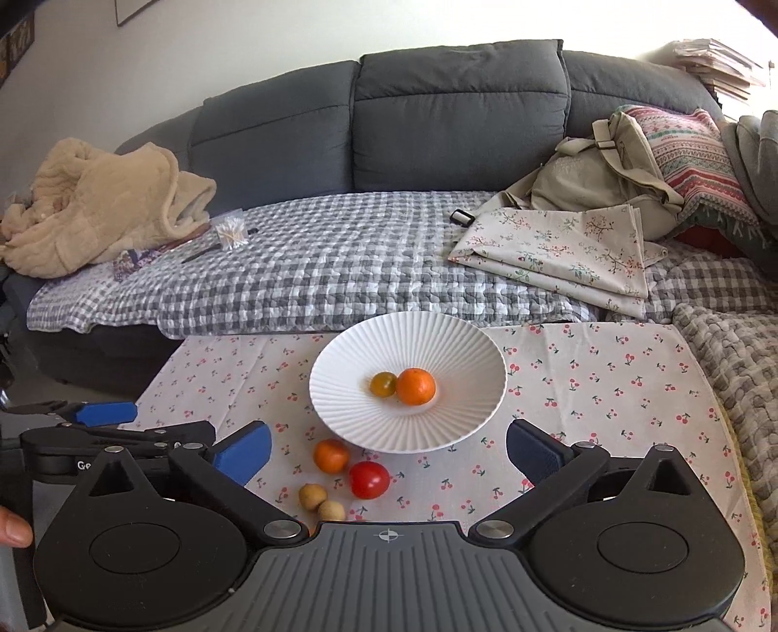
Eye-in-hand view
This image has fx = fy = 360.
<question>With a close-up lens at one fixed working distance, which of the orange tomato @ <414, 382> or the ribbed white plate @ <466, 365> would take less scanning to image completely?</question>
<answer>the orange tomato</answer>
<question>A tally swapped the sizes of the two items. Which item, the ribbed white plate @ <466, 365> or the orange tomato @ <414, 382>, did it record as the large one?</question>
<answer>the orange tomato</answer>
